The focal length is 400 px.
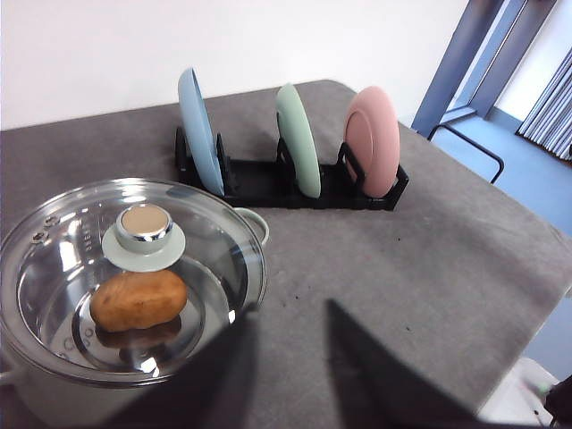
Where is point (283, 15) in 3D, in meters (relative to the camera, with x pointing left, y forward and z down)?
(0.032, 0.960, -0.467)

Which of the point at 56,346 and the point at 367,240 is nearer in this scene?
the point at 56,346

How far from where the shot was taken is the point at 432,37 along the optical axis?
4.877 feet

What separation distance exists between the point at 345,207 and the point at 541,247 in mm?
417

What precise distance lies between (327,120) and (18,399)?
830 millimetres

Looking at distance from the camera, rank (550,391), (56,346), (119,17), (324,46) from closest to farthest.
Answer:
(56,346)
(550,391)
(119,17)
(324,46)

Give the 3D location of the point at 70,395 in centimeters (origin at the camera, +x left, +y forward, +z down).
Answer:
(17.8, 32.0, 14.3)

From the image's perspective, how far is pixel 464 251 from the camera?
0.760 meters

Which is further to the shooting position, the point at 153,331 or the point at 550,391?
the point at 550,391

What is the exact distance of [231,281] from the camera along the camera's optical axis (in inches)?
19.10

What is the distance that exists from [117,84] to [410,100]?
1254mm

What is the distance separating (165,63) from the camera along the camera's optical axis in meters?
0.832

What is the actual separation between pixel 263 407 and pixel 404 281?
314 mm

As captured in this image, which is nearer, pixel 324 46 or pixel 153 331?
pixel 153 331

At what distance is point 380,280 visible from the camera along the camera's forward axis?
0.652m

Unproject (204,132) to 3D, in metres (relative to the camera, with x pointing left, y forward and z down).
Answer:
(0.130, 0.567, -0.113)

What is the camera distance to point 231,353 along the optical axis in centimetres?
10.2

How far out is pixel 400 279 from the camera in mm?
665

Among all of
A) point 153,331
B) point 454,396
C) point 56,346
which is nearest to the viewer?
point 56,346

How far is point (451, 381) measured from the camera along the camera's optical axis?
1.785 feet

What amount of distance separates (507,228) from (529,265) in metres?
0.103

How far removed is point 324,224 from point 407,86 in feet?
3.612

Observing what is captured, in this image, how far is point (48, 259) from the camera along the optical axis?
0.398m
